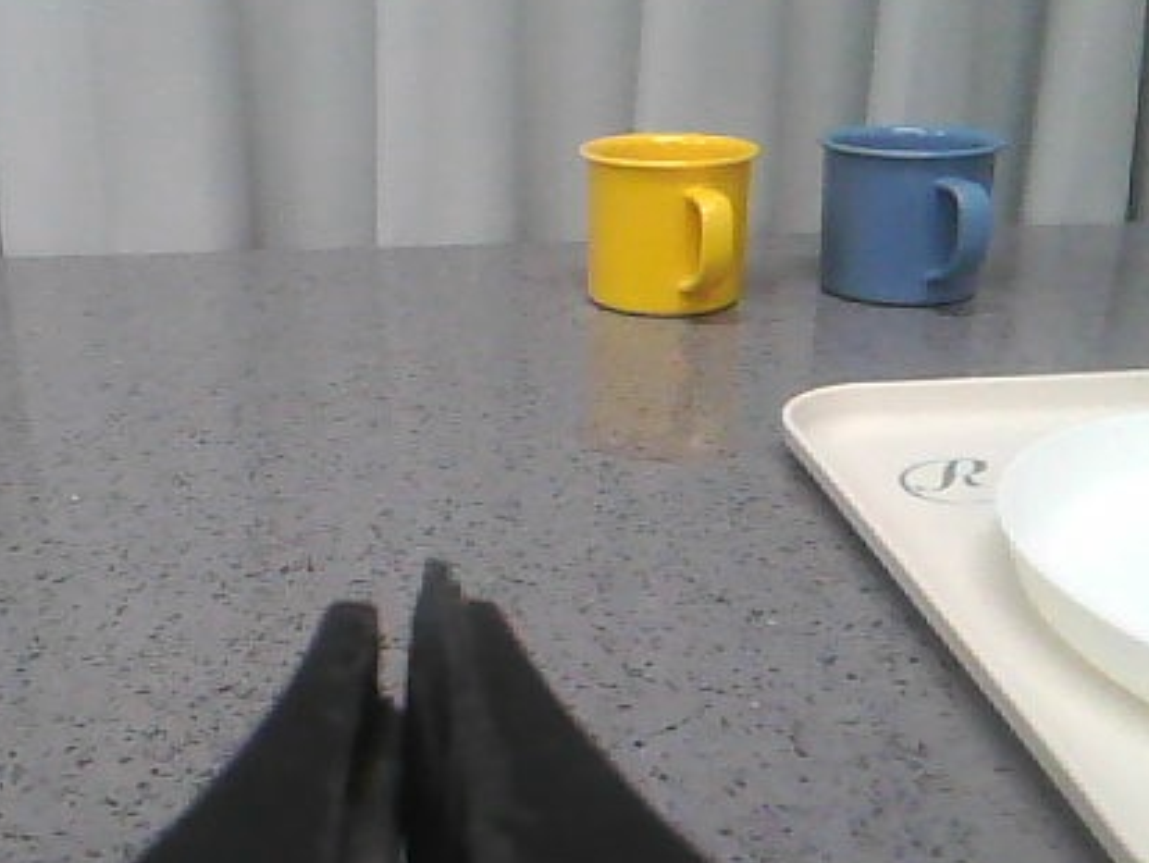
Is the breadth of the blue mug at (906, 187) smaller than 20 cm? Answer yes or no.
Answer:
yes
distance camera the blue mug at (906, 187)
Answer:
Approximately 56.1 cm.
